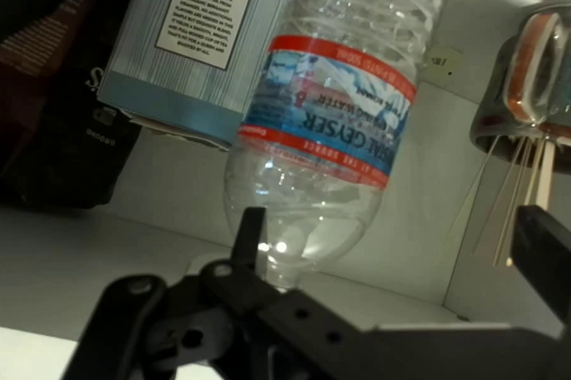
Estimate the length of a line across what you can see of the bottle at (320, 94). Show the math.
Physical size ~ 5.7 cm
Edge pixels: (261, 75), (406, 122)
Size in the image = sqrt((406 - 261)**2 + (122 - 75)**2) = 152 px
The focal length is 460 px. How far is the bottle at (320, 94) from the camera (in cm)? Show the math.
Depth = focal length * physical size / size in the image = 460 * 5.7 / 152 = 17.2 cm
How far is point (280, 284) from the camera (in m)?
0.172
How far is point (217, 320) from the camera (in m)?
0.114
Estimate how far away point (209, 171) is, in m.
0.399
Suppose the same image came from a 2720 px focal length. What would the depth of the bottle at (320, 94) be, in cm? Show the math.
Depth = focal length * physical size / size in the image = 2720 * 5.7 / 152 = 102.0 cm
